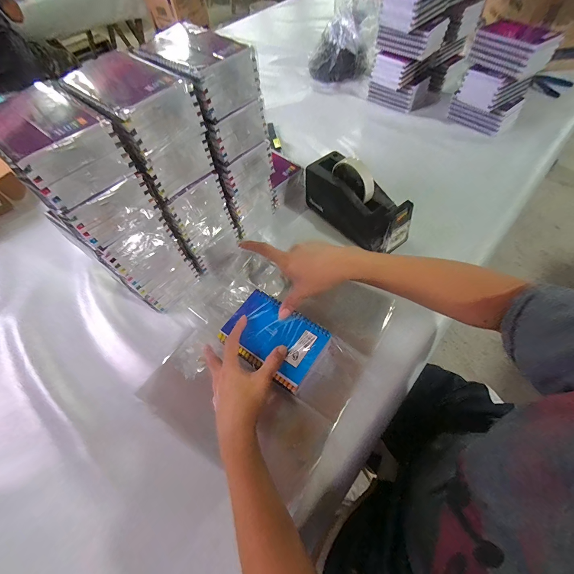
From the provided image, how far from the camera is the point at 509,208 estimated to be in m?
0.668

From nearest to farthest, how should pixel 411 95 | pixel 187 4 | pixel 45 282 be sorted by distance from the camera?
pixel 45 282
pixel 411 95
pixel 187 4

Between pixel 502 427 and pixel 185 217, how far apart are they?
44.7 centimetres

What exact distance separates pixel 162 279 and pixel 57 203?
17.3cm

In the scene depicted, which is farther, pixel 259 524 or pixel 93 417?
pixel 93 417

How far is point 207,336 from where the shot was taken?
454mm

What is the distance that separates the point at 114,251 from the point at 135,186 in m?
0.084

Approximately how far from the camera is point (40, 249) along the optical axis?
1.888 feet

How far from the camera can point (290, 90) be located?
863mm

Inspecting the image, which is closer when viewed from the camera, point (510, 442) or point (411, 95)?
point (510, 442)

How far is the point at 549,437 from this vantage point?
0.225 m

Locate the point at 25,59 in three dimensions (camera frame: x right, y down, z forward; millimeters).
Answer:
(-1247, -1084, 1367)

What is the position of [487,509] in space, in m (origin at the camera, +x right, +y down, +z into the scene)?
(0.174, 0.193, 0.249)

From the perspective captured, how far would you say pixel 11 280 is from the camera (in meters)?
0.535

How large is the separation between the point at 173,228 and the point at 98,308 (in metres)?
0.220

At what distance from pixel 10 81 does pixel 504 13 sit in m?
2.065

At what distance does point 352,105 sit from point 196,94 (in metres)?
0.575

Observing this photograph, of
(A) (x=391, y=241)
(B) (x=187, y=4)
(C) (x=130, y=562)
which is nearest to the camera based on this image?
(C) (x=130, y=562)

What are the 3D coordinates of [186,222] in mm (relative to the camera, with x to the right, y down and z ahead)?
(-146, -94, 417)

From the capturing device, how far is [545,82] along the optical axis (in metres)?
0.721

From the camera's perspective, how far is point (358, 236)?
50.8 cm

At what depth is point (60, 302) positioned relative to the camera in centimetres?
51.0

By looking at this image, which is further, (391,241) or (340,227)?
(340,227)
